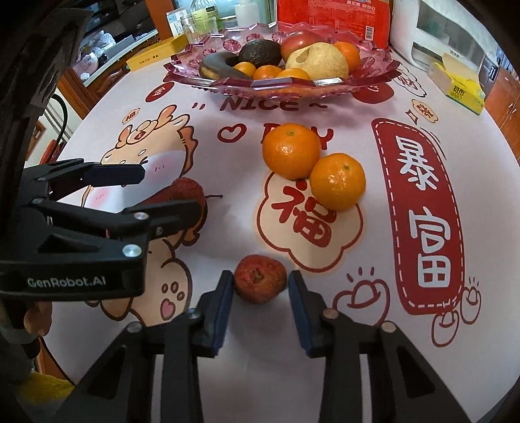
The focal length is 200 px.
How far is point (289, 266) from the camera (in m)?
0.132
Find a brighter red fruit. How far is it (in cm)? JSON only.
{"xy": [260, 279], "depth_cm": 10.7}
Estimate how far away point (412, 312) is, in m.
0.106
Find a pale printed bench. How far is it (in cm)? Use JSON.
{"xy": [201, 137], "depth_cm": 18.9}
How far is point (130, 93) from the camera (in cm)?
29.2
